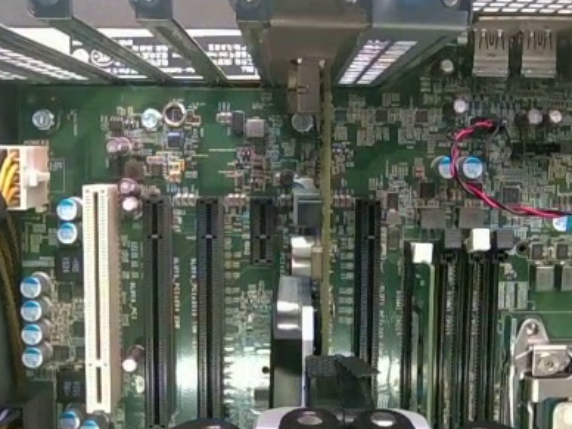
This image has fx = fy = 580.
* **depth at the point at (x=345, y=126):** 226mm
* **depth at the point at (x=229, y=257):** 230mm
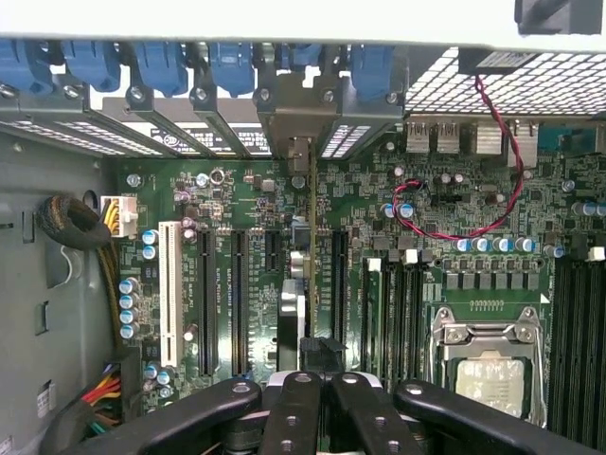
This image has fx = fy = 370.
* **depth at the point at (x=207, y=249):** 226mm
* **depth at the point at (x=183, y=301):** 228mm
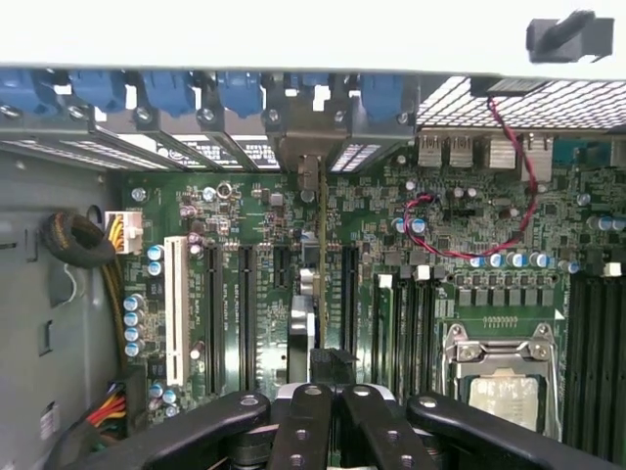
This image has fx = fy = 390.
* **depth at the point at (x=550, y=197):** 236mm
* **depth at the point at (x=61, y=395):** 183mm
